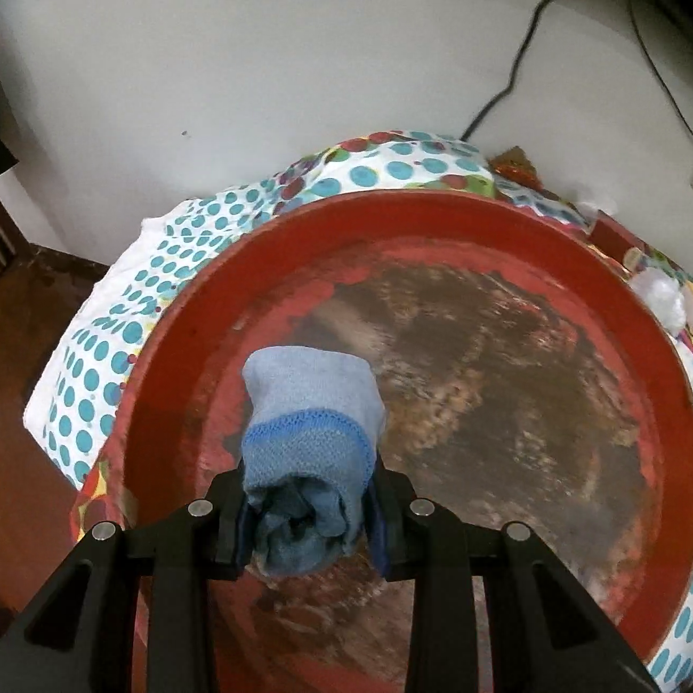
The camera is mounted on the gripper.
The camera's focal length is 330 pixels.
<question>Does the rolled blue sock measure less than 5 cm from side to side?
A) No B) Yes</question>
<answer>B)</answer>
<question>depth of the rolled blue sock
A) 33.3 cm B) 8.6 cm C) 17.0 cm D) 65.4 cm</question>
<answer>B)</answer>
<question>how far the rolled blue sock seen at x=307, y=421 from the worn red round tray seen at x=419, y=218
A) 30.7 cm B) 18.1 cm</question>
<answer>B)</answer>
